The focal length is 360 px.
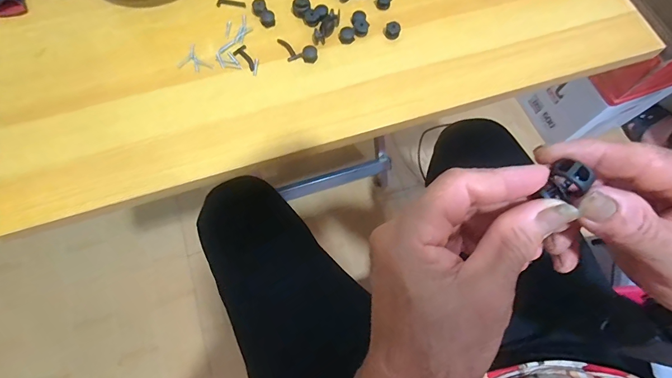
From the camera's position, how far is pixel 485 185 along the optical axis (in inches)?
5.96

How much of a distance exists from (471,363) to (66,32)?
0.424 meters

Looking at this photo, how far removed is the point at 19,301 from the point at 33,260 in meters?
0.106

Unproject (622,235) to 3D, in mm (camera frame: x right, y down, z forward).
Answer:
(127, 21, 156)

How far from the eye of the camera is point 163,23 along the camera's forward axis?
34.7 cm

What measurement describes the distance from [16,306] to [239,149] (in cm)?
80.2

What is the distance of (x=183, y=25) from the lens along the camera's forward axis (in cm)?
34.4

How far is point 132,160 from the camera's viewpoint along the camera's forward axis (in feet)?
0.973

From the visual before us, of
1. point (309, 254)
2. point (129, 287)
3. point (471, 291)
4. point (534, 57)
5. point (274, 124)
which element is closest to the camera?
point (471, 291)

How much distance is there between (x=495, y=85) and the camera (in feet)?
1.078

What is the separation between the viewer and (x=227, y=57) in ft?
1.074

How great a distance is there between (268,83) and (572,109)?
0.769m

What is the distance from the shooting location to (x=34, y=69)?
1.064 feet

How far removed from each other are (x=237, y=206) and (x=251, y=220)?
0.022 meters

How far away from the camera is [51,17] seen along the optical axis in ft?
1.133

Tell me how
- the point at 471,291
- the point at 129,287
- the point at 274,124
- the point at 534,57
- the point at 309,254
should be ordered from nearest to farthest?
the point at 471,291 → the point at 274,124 → the point at 534,57 → the point at 309,254 → the point at 129,287

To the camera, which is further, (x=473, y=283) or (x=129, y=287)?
(x=129, y=287)

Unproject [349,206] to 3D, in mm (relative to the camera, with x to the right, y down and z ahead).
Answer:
(32, 41, 836)

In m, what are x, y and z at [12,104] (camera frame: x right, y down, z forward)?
(-0.277, -0.072, 0.311)

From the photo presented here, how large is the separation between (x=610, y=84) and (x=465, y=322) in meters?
0.727

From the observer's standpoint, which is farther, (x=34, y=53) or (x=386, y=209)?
(x=386, y=209)

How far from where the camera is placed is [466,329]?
5.50 inches
